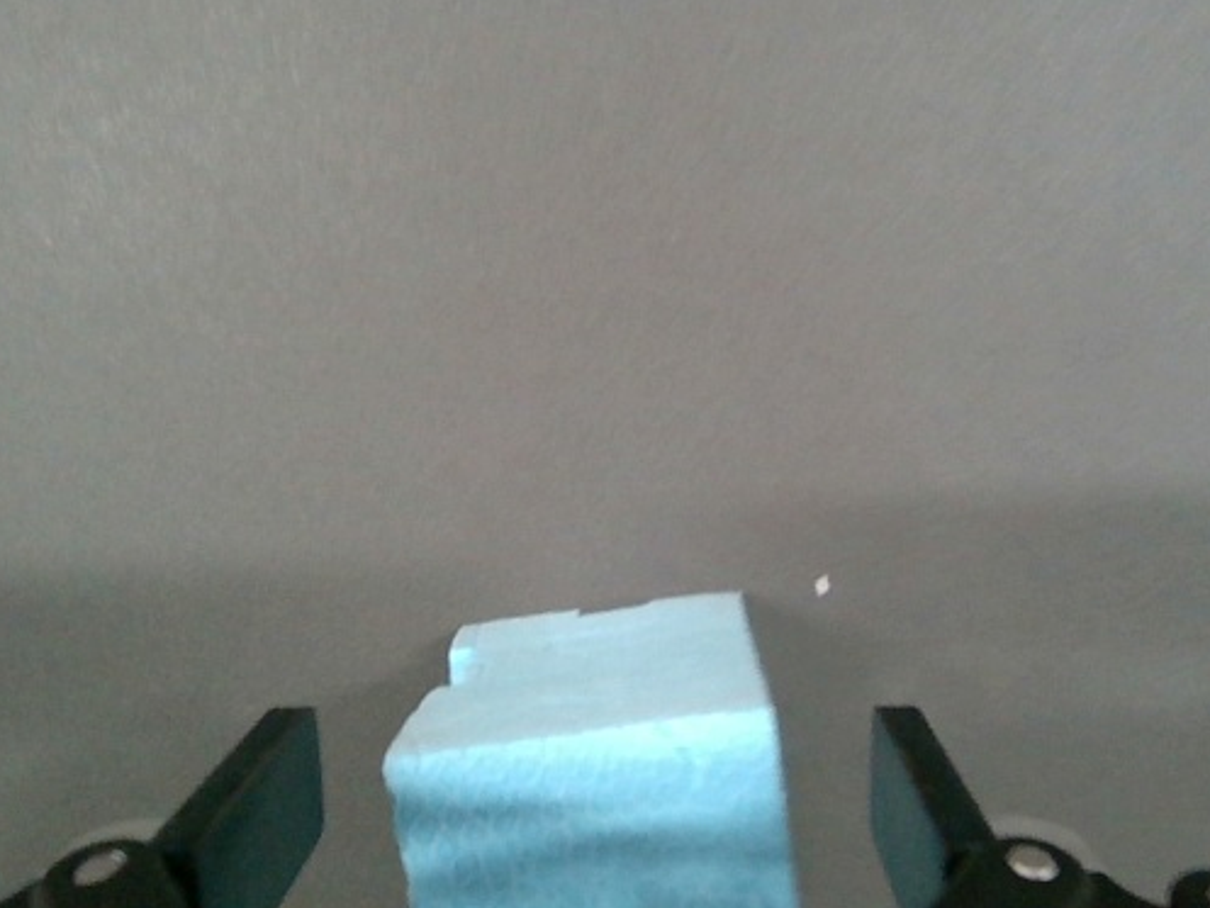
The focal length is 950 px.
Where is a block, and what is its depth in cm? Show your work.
Position in the image: (592, 824)
Endpoints: (398, 836), (782, 786)
Apparent size = sqrt((782 - 398)**2 + (836 - 786)**2) = 387 px
Physical size ~ 5.9 cm
Distance = focal length * physical size / apparent size = 950 * 5.9 / 387 = 14.5 cm
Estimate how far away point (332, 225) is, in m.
0.192
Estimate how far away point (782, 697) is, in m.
0.204
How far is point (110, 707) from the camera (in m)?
0.199
